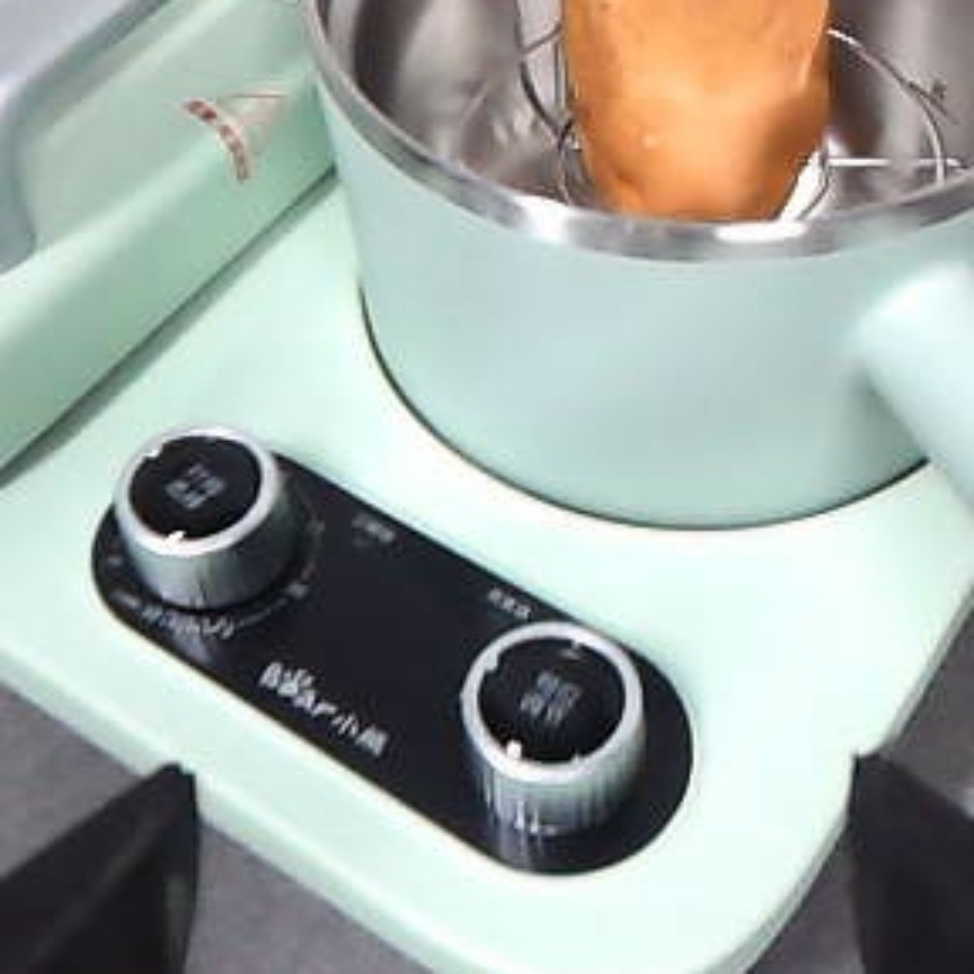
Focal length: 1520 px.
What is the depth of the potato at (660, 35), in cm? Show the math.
Real span ≈ 5.0 cm
Endpoints: (566, 35), (823, 35)
Apparent span = 823 − 566 = 257 px
Depth = focal length × real span / apparent span = 1520 × 5.0 / 257 = 29.6 cm
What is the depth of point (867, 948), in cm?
11.2
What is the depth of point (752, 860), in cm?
27.4
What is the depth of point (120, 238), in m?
0.33
